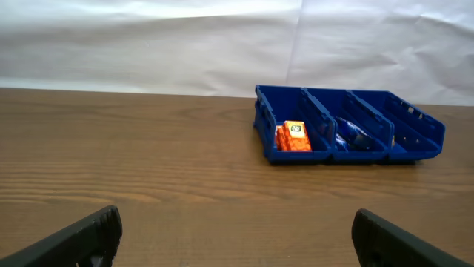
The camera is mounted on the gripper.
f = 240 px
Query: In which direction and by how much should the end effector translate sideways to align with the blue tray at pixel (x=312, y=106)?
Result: Right by 4.8 in.
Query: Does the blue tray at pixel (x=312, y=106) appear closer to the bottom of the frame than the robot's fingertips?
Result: No.
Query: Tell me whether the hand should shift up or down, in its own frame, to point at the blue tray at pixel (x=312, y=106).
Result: Down.
